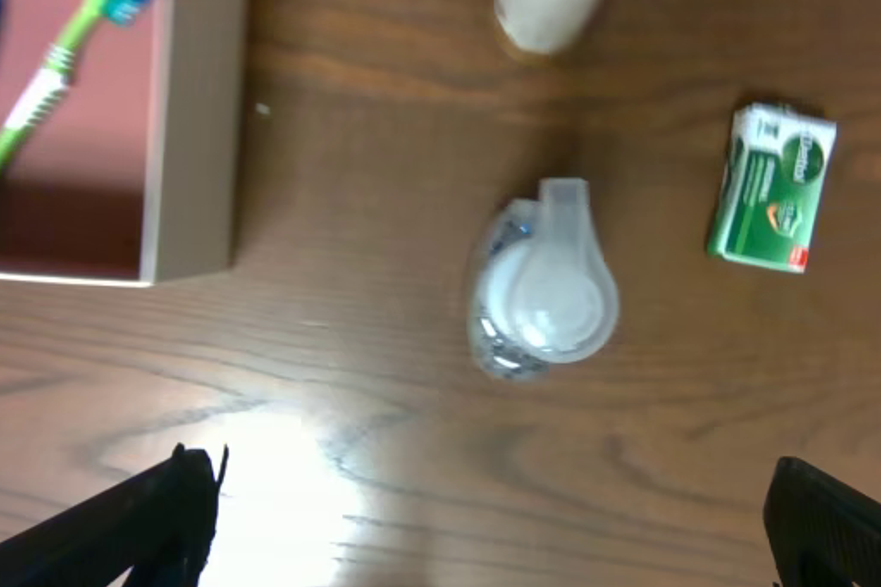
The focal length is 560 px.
Sweeping upward from the bottom border of the picture, would the small green packet seen at (782,142) be reached after the bottle seen at (537,18)?
no

I want a half-size crop that excludes the small green packet seen at (782,142). Which half do I discard, right or left?
right

Say someone nudges the small green packet seen at (782,142) straight away from the middle of the picture. Would it slide left or right?
right

Printing this photo line by line beginning at the top, would the small green packet seen at (782,142) start printing earlier than the bottle seen at (537,18)?
no

